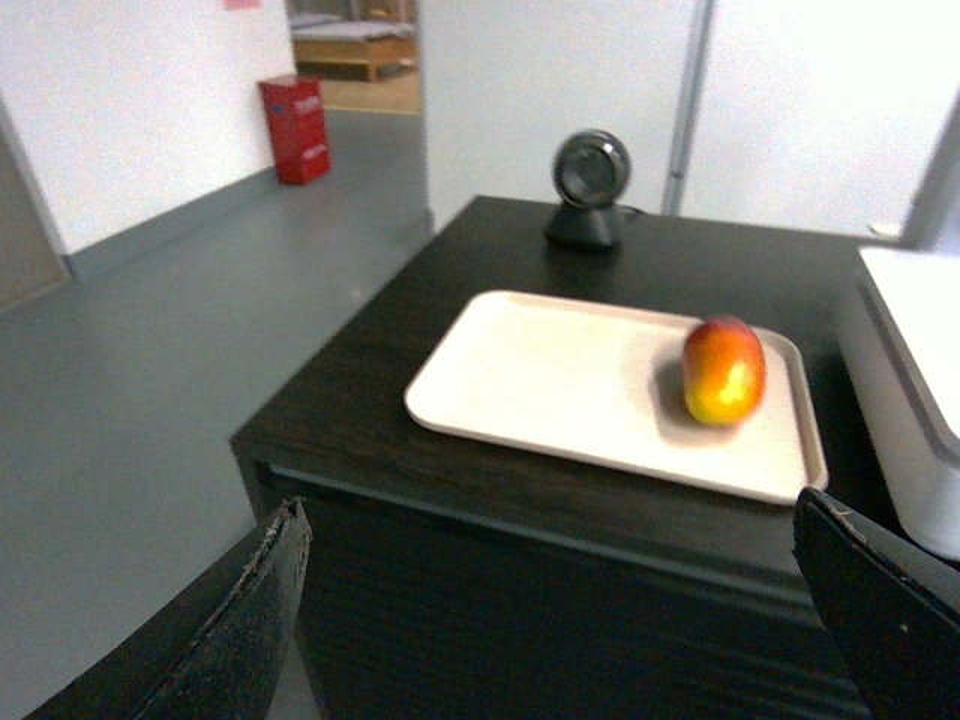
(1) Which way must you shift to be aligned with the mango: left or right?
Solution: right
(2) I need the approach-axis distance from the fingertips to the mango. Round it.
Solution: 0.30 meters
